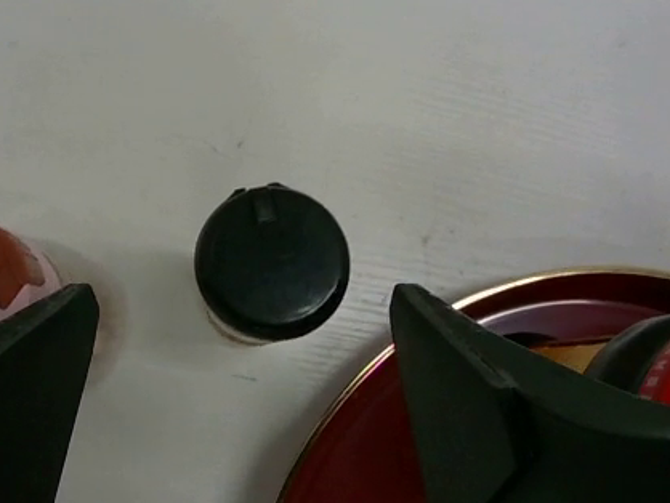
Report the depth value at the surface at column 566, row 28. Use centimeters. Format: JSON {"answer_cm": 31.7}
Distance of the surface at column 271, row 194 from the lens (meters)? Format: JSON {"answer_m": 0.166}
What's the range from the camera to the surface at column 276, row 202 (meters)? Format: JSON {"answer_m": 0.166}
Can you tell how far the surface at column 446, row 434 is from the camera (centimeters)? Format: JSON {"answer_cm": 11.2}
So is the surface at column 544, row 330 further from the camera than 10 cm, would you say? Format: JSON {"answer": true}
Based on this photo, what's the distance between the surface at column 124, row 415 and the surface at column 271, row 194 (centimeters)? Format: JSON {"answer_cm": 13.3}
